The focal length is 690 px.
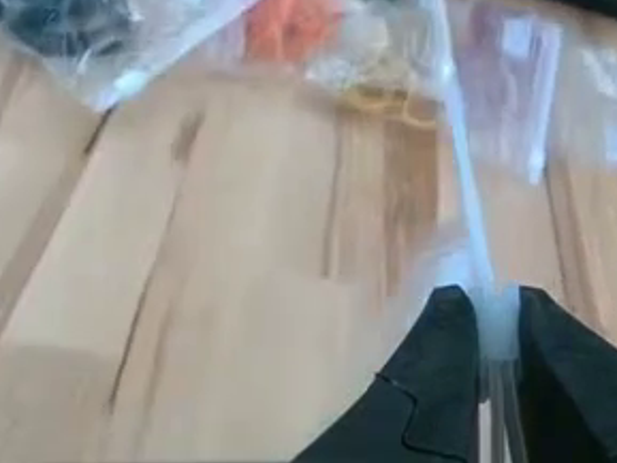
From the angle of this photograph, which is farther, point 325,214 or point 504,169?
point 504,169

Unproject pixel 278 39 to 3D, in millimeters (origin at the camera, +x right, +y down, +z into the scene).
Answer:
(-17, -120, 439)

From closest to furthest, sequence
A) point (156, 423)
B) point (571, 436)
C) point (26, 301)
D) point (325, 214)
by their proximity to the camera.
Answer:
1. point (571, 436)
2. point (156, 423)
3. point (26, 301)
4. point (325, 214)

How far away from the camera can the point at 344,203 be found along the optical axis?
0.373 metres

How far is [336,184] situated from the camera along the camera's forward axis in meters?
0.382

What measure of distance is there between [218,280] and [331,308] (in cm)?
5.3

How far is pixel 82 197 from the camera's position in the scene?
34.5cm

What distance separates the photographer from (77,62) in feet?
1.278

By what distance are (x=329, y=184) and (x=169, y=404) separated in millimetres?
148

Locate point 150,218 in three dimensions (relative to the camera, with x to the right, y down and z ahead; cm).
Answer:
(-7.2, -0.6, 34.4)

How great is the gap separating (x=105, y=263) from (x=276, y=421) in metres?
0.104

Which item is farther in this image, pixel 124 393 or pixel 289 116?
pixel 289 116

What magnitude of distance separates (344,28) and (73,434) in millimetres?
292

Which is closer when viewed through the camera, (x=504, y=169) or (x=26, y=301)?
(x=26, y=301)

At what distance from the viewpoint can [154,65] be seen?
40.1cm

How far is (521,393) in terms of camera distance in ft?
0.288

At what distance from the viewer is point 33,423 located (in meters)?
0.272

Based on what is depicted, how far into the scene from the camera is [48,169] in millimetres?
353

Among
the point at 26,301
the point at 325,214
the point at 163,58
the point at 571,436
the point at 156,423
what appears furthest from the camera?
the point at 163,58

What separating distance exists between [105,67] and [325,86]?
0.123 meters

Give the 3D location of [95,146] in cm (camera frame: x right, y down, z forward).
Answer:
(-10.4, -4.3, 36.9)

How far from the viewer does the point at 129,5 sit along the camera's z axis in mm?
423

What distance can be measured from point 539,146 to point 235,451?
0.883 ft
